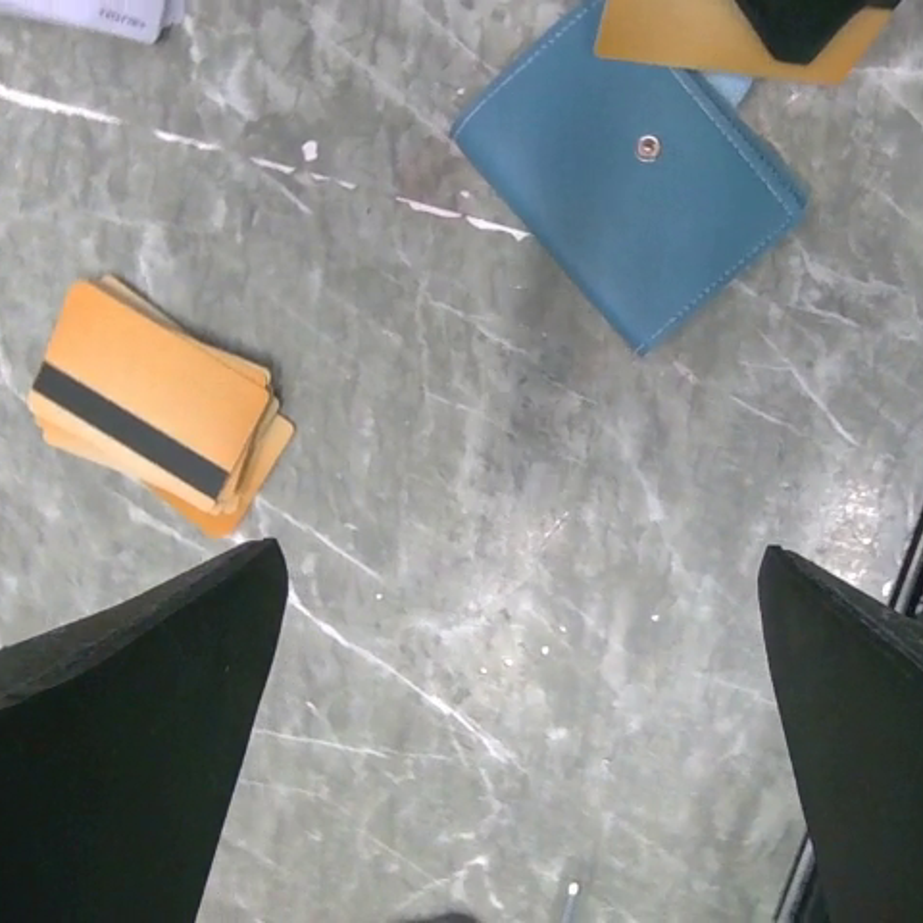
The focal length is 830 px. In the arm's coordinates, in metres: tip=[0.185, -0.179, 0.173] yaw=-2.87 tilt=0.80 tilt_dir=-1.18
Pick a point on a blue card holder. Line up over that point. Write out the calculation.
Blue card holder: at (608, 145)
Spot straight below the gripper: (593, 473)
Gap right in the picture: about 0.005 m
Gap up in the picture: about 0.115 m
Picture right, in the arm's axes = (cos(yaw), sin(yaw)) = (cos(-2.87), sin(-2.87)) = (-0.963, -0.268)
Picture up, in the arm's axes = (-sin(yaw), cos(yaw)) = (0.268, -0.963)
Move = gap right * picture right + gap up * picture up = 0.005 * (-0.963, -0.268) + 0.115 * (0.268, -0.963) = (0.026, -0.112) m
Target = tip + move = (0.185, -0.179) + (0.026, -0.112) = (0.211, -0.291) m
Distance to move = sqrt(0.026^2 + (-0.112)^2) = 0.115 m
Lined up already (within 0.02 m)? 0.115 >= 0.02, so no
